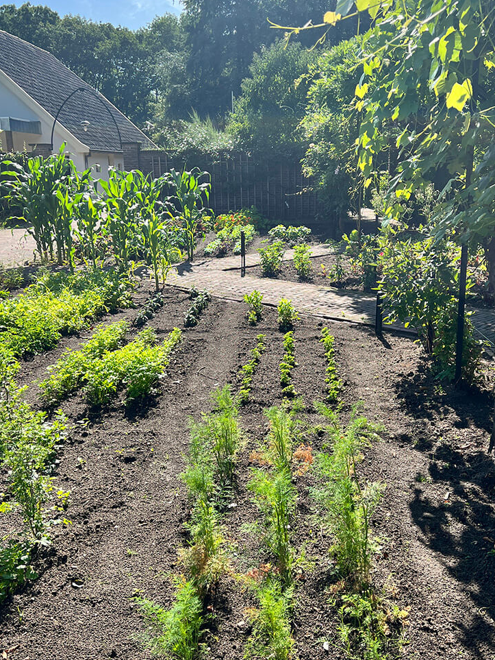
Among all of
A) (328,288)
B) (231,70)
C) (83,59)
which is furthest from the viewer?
(83,59)

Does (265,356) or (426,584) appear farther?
(265,356)

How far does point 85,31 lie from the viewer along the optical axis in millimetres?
53172

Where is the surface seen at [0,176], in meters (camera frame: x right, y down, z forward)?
(-8.05, -5.01, 19.86)

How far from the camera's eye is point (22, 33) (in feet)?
169

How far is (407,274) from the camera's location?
6244mm

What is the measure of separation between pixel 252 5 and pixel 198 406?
3887 cm

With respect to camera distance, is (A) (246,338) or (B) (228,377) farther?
(A) (246,338)

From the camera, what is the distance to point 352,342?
727cm

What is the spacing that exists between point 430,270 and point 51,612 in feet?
14.6

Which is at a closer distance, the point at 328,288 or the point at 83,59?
the point at 328,288

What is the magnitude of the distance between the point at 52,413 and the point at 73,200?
21.0 feet

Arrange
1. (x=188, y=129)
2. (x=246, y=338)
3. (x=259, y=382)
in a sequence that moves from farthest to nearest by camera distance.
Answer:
(x=188, y=129)
(x=246, y=338)
(x=259, y=382)

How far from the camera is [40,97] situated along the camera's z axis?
82.6 ft

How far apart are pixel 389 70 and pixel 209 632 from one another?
9.84 feet

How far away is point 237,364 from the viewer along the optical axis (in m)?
6.42

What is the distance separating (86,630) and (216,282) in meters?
8.48

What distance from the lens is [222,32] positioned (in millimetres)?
38959

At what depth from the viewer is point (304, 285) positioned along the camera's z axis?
10816 millimetres

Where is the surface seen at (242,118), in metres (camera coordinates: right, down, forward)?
(-0.21, -8.55, 24.15)

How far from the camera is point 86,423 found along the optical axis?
508cm

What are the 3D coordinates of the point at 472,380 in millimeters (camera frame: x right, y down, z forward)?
(2046, 455, 5354)

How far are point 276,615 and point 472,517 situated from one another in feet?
5.26
